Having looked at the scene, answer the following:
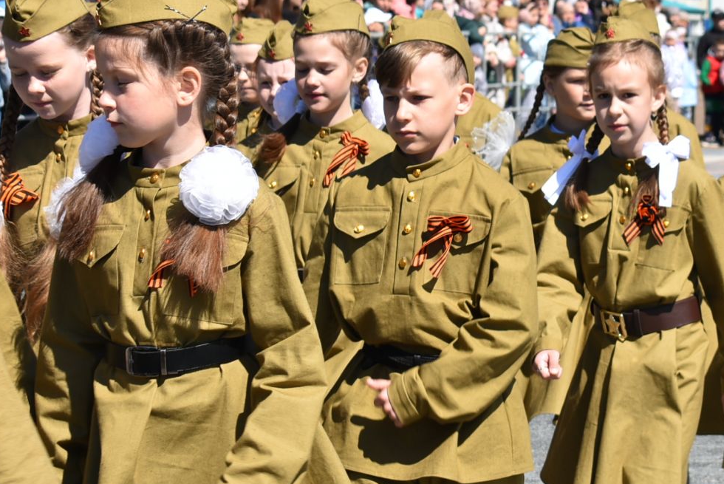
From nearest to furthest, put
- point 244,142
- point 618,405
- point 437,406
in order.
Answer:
point 437,406, point 618,405, point 244,142

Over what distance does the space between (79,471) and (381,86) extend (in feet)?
5.12

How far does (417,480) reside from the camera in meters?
4.77

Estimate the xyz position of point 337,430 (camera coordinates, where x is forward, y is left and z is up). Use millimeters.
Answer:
(4757, 62, -476)

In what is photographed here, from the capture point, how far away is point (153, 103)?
145 inches

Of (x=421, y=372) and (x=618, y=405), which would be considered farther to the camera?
(x=618, y=405)

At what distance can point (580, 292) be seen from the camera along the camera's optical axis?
18.5 ft

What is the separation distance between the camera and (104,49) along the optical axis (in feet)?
12.2

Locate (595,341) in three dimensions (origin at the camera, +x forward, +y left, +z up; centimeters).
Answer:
(562, -70, -30)

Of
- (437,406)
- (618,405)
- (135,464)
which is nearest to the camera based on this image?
(135,464)

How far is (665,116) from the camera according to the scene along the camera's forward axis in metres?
5.85

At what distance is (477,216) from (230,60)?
3.58ft

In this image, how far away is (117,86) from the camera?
3702mm

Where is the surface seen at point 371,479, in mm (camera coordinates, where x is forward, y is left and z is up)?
(4754, -24, -601)

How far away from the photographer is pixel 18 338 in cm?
399

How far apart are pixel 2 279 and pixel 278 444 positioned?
34.2 inches

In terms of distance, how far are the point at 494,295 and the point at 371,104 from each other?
122 inches

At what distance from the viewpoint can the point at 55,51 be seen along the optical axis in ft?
16.7

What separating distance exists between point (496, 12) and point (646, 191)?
45.5ft

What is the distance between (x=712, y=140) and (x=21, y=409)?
24.2 m

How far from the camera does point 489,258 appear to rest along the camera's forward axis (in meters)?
4.73

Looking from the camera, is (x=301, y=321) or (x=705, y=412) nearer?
(x=301, y=321)

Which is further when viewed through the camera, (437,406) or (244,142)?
(244,142)
